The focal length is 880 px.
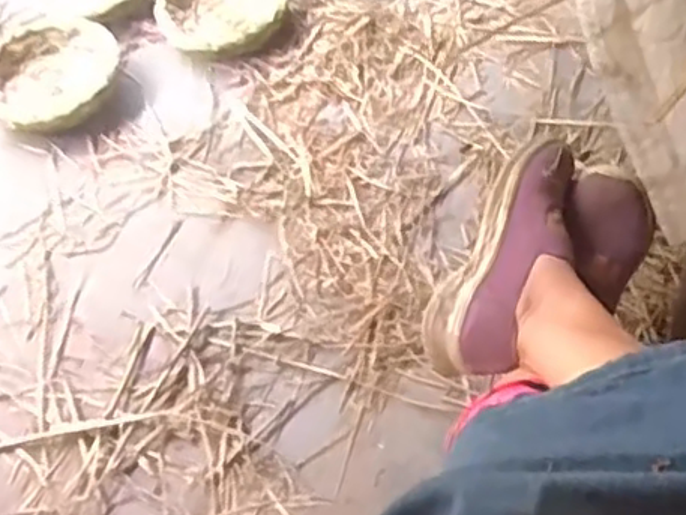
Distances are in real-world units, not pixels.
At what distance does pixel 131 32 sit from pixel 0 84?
184 mm

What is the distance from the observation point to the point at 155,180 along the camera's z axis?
117.8 centimetres

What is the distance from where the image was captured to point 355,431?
0.917 metres

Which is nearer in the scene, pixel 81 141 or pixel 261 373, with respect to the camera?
pixel 261 373

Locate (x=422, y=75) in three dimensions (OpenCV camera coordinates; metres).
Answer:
(0.111, -0.244, 1.201)

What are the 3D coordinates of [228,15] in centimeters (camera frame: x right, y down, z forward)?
(-15.4, -33.9, 131.3)

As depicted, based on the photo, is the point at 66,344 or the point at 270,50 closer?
the point at 66,344

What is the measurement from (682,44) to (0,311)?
0.830 meters

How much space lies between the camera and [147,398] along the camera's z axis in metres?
0.978

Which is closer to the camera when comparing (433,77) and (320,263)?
(320,263)

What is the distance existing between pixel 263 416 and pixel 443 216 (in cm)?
32.4

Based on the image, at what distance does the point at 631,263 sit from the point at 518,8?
58.9 centimetres

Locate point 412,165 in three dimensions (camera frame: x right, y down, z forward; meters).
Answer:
(0.089, -0.114, 1.112)

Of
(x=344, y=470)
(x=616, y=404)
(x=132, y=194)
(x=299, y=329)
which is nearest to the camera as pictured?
(x=616, y=404)

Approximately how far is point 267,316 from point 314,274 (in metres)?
0.072

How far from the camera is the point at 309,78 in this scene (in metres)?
1.222

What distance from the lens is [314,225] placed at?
1.078 m

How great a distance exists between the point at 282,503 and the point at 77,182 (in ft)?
1.789

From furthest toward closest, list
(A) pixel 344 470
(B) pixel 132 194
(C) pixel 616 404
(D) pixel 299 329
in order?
(B) pixel 132 194 > (D) pixel 299 329 > (A) pixel 344 470 > (C) pixel 616 404

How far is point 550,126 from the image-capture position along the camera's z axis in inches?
43.56

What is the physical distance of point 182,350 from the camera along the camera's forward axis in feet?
3.251

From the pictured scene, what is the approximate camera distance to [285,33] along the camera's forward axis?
1279 millimetres

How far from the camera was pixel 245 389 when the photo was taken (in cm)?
95.7
